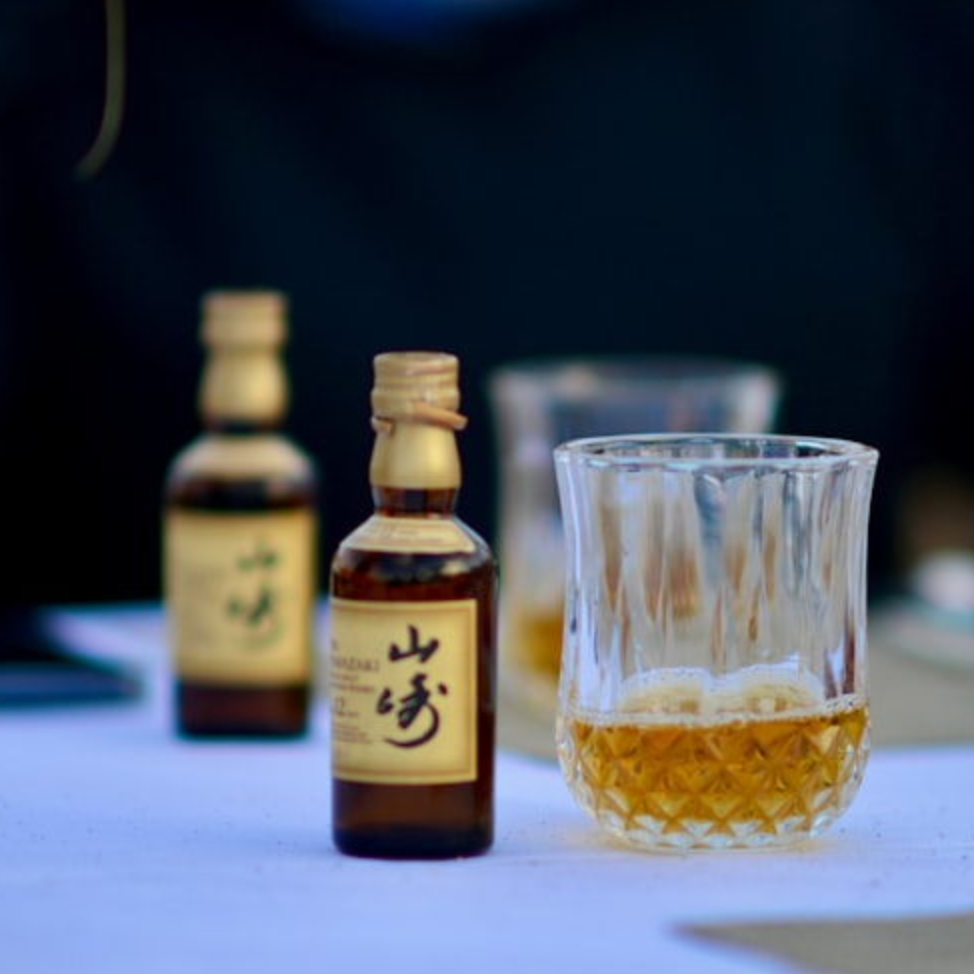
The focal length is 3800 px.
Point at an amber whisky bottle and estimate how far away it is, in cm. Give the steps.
Position in the image: (413, 637)
Endpoints: (413, 353), (413, 857)
Size in pixels = 857 − 353 = 504 px
Physical size ≈ 11.2 cm
Depth = focal length × physical size ÷ size in pixels = 3800 × 11.2 ÷ 504 = 84.4 cm
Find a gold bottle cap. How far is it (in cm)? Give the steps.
Position in the image: (243, 357)
Endpoints: (243, 421), (245, 293)
Size in pixels = √((245 − 243)² + (421 − 293)²) = 128 px
Physical size ≈ 3.4 cm
Depth = focal length × physical size ÷ size in pixels = 3800 × 3.4 ÷ 128 = 100.9 cm
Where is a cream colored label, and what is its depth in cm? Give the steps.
Position in the image: (405, 691)
Endpoints: (397, 603), (411, 783)
Size in pixels = √((411 − 397)² + (783 − 603)²) = 181 px
Physical size ≈ 4.0 cm
Depth = focal length × physical size ÷ size in pixels = 3800 × 4.0 ÷ 181 = 84.0 cm
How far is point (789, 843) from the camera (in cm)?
86.7
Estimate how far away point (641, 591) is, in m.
0.860
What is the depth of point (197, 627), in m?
1.005
